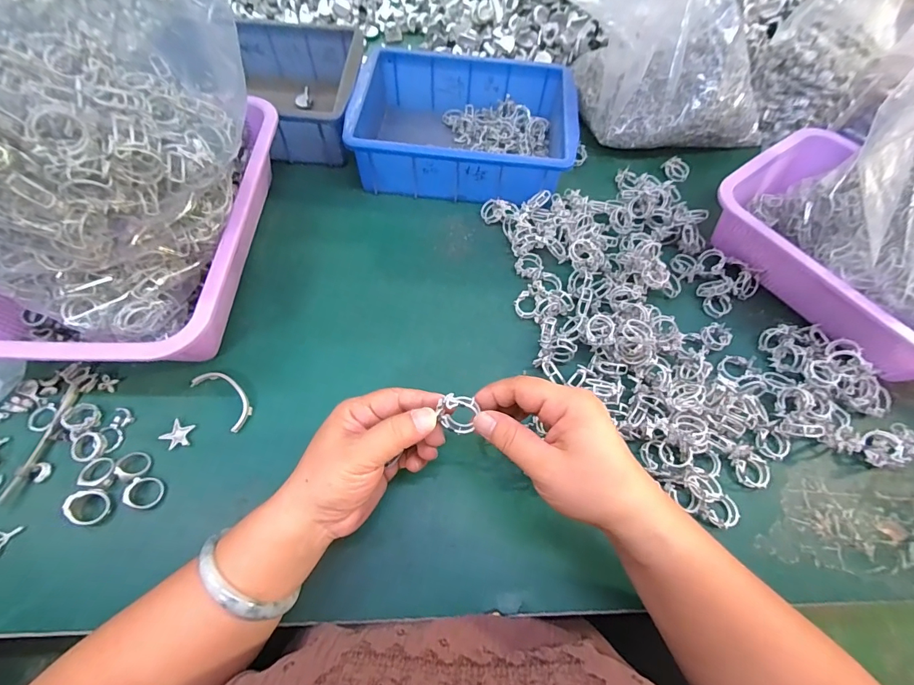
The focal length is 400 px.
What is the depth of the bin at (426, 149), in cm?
48.2
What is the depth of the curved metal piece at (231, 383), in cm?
35.4
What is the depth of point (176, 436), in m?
0.336
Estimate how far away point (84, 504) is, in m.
0.297
